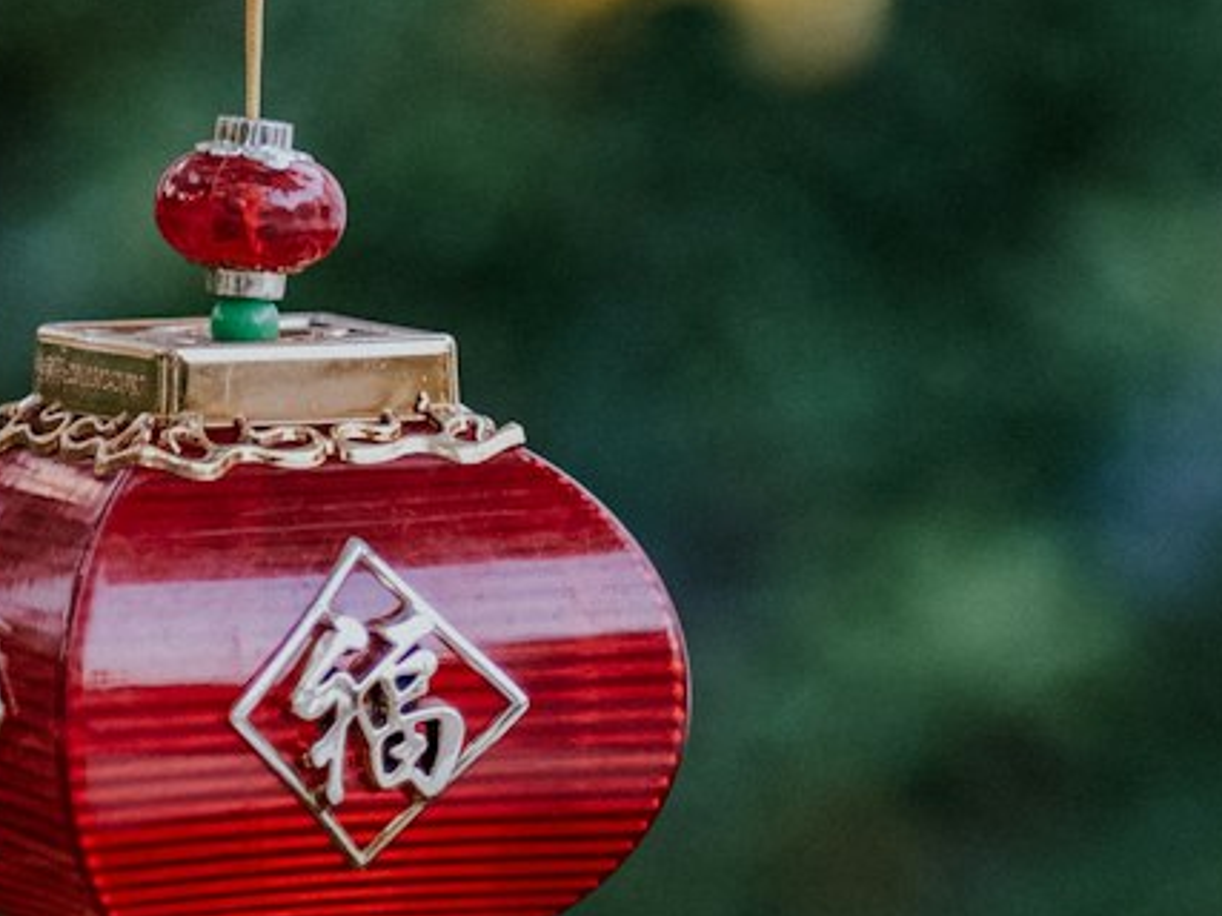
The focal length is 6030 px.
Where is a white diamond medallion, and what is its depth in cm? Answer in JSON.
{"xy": [373, 705], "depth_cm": 55.3}
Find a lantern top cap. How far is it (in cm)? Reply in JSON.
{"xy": [241, 376], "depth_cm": 55.8}
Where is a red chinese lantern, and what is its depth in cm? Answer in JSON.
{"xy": [256, 814], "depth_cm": 55.1}
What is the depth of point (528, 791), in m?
0.566
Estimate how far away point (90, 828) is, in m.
0.546
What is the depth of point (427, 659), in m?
0.555
